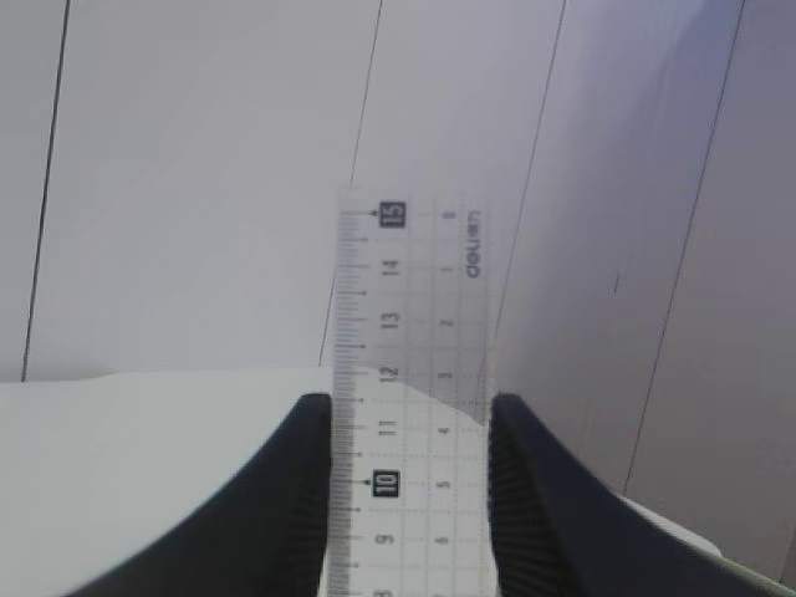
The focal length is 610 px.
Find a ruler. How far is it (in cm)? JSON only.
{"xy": [413, 305], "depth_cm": 11.5}
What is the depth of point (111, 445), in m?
0.579
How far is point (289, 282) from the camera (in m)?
0.902
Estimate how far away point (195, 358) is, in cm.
84.1
